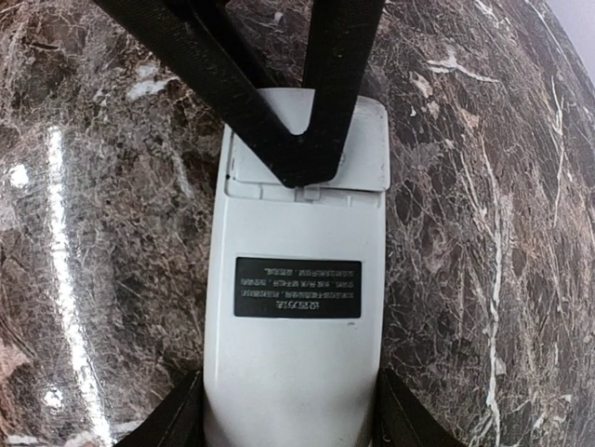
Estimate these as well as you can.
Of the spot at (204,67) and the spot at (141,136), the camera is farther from the spot at (141,136).
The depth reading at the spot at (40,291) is 87 millimetres.
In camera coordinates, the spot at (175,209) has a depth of 106 millimetres.
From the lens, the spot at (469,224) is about 140 millimetres away.
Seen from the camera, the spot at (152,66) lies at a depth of 113 millimetres.
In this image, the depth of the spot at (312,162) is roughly 84 millimetres.
